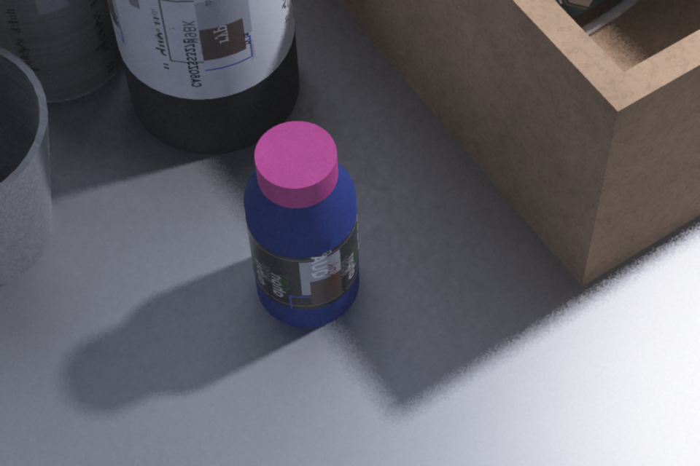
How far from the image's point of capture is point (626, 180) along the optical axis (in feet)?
1.878

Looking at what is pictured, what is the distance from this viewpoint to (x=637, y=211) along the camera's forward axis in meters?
0.601

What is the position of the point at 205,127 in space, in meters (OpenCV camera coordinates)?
(-0.061, -0.045, 0.650)

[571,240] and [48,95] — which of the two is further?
[48,95]

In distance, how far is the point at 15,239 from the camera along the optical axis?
1.991 ft

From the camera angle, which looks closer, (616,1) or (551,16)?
(551,16)

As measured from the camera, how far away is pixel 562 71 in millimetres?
546

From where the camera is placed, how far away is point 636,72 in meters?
0.534

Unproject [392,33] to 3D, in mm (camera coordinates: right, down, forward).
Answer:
(19, -88, 671)

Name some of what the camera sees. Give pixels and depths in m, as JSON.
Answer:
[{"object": "bottle", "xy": [302, 226], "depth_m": 0.561}]

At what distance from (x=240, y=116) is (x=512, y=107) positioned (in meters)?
0.121

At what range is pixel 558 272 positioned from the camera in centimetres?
63.0

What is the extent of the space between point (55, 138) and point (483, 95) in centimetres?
19.3

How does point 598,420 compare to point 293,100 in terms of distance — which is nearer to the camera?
point 598,420

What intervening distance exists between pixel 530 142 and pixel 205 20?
5.34 inches

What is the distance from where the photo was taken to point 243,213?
65.0cm

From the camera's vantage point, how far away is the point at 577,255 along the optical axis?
61.5 centimetres

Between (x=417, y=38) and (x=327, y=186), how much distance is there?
12.2cm
